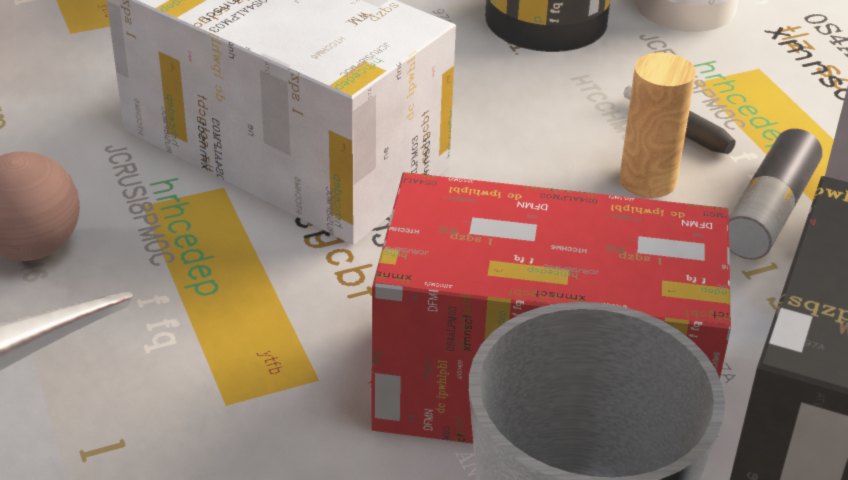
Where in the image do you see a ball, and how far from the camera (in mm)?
[35, 206], 546 mm

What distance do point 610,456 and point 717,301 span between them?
6.2cm

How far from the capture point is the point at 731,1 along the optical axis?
28.19 inches

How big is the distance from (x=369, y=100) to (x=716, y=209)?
138 millimetres

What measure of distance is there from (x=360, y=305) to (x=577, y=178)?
0.123 m

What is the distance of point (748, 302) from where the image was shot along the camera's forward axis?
22.22 inches

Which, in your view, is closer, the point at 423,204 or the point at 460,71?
the point at 423,204

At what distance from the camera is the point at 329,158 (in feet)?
1.852

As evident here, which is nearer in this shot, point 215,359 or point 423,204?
point 423,204

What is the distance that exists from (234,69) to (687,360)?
0.245 metres

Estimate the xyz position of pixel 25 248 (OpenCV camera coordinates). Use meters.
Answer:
(-0.152, 0.003, 0.552)

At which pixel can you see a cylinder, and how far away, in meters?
(656,124), 0.590 meters

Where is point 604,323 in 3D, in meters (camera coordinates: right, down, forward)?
(0.052, 0.024, 0.417)

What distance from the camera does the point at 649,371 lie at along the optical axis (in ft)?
1.372

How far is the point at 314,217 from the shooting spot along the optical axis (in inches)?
23.23

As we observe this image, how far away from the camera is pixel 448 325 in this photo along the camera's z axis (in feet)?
1.539

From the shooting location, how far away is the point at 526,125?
0.653 m

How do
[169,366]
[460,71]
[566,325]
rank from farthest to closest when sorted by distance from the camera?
[460,71] → [169,366] → [566,325]

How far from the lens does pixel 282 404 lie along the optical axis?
1.694 ft
